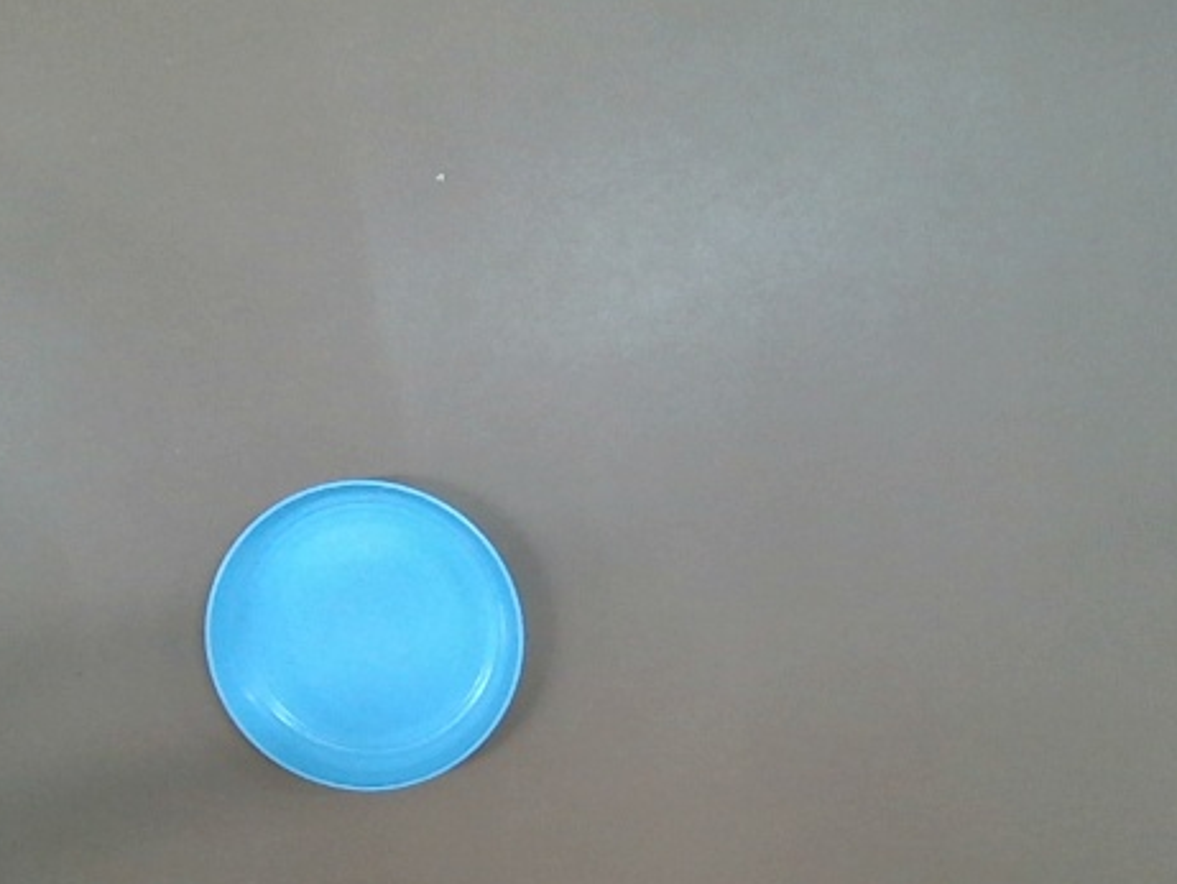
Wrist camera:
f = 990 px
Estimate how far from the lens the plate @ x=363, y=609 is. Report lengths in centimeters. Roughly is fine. around 63 centimeters
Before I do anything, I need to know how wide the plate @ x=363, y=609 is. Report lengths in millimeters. around 197 millimeters
